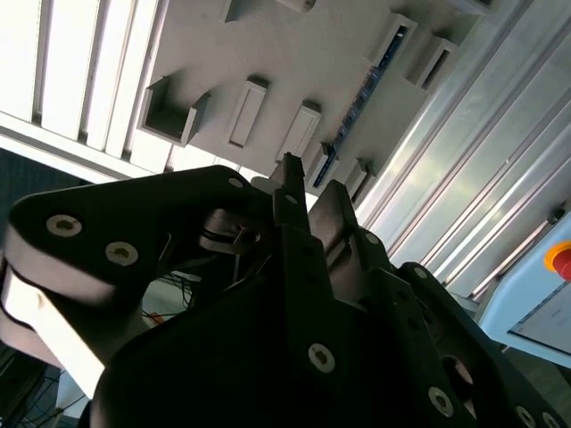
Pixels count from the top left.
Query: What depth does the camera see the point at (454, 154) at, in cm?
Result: That's 31.2 centimeters.
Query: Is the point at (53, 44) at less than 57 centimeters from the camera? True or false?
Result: True.
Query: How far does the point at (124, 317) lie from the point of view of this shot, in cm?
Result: Somewhere near 7.3 centimeters.
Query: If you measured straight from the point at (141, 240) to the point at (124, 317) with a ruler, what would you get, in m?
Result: roughly 0.017 meters
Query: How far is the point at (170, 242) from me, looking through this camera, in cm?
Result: That's 9.7 centimeters.
